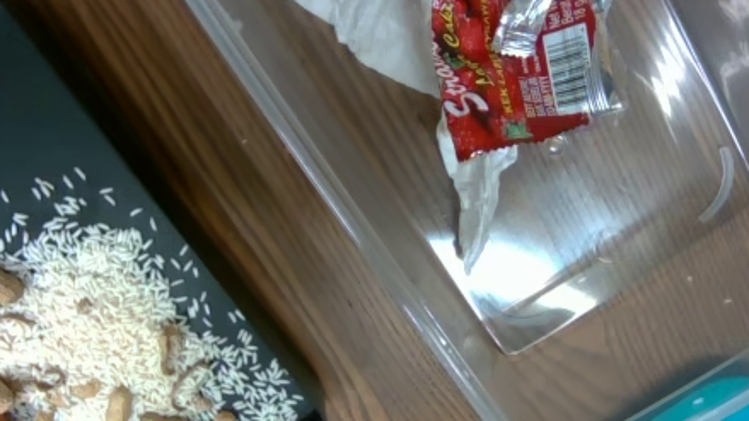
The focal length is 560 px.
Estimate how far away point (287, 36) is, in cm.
25.6
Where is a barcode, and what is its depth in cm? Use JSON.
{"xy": [567, 46], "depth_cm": 21.4}
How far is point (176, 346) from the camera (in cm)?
28.1
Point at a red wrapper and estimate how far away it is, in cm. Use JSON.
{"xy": [517, 99], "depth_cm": 21.6}
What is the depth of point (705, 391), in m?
0.296
